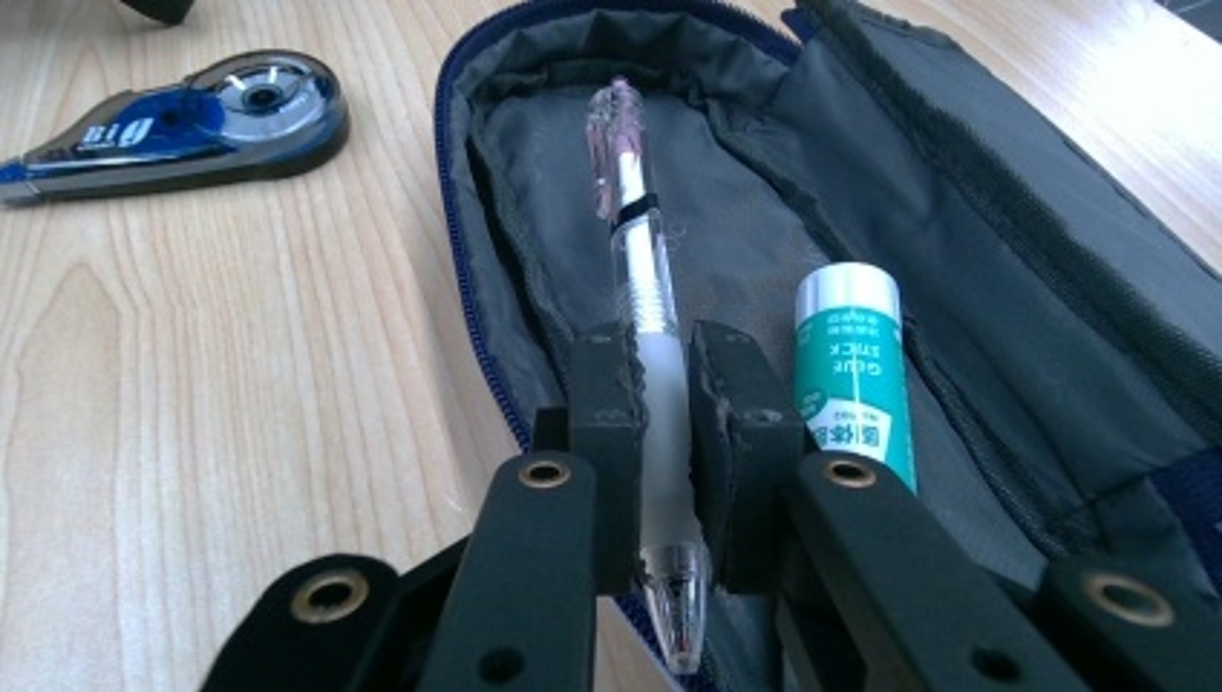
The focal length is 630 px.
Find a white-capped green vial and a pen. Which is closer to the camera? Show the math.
White-capped green vial: at (851, 390), depth ≈ 13.3 cm
Pen: at (672, 575), depth ≈ 8.3 cm
Compare the depths: 8.3 < 13.3
Closer: pen
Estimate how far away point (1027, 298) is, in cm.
14.6
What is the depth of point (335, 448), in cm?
15.1
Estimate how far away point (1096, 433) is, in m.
0.136
